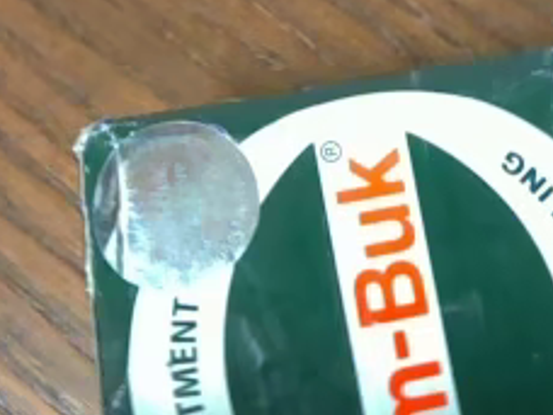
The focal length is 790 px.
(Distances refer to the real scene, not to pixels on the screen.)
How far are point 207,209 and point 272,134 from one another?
0.035ft

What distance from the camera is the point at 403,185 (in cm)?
8.6

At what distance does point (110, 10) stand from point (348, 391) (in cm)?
6.8

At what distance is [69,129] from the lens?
0.387 feet

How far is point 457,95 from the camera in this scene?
8.7 centimetres

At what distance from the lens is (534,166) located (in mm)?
84

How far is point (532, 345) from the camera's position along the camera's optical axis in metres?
0.08

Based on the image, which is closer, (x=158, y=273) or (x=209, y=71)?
(x=158, y=273)

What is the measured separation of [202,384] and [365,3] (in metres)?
0.06

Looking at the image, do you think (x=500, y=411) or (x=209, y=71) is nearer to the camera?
(x=500, y=411)

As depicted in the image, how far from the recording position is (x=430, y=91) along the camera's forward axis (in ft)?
0.29

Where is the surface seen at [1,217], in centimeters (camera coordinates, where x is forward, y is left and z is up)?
(11.7, 3.6, -0.1)

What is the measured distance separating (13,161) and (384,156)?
56mm

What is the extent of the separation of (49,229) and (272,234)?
0.04 meters

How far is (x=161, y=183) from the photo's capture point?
0.298 ft

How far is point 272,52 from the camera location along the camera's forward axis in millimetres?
115

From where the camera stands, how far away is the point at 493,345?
0.265 ft

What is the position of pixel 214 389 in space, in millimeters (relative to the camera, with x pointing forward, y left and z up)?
(86, 6, -19)

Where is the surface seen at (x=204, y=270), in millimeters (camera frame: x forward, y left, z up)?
(88, 7, -7)

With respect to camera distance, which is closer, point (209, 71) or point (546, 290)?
point (546, 290)
